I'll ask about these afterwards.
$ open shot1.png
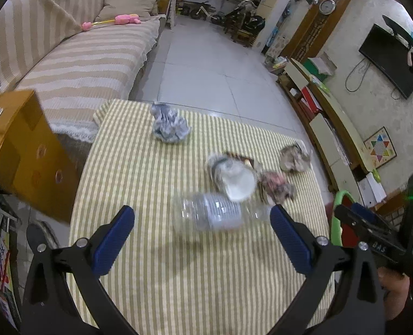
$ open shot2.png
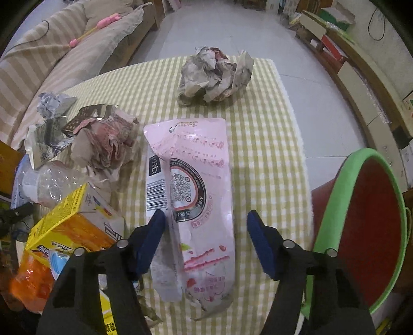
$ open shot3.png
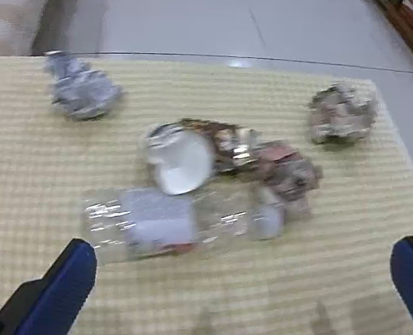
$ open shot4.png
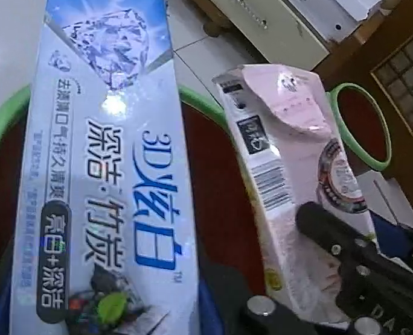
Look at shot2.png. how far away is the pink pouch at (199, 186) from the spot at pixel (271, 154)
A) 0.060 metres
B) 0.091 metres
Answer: B
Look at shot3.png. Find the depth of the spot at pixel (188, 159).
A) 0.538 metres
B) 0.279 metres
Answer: B
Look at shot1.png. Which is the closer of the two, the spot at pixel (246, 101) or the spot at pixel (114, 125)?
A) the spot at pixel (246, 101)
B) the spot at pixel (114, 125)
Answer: B
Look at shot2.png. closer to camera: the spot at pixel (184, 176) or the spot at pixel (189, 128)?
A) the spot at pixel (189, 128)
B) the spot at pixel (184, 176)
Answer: B
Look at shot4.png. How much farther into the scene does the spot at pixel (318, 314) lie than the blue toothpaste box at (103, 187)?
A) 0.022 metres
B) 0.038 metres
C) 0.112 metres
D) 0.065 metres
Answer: C
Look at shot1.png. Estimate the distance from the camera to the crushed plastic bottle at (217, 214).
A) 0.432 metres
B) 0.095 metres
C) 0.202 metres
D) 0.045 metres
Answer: C
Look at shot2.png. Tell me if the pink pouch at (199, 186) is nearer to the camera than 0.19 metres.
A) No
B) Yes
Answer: B
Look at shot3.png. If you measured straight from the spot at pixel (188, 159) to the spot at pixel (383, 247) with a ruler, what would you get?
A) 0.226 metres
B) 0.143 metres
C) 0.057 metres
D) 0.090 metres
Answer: A
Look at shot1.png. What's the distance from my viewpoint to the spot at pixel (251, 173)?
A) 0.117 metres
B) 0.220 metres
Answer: B
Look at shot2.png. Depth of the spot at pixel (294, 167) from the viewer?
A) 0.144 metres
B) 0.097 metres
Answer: A
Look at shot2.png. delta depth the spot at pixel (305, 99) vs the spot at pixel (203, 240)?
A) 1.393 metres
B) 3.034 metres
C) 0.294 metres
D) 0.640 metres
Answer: D
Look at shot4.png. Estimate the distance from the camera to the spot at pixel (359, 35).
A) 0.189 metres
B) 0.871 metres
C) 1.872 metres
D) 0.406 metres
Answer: B
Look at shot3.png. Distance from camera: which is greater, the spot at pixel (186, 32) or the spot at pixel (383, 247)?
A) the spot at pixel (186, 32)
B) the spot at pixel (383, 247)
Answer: A
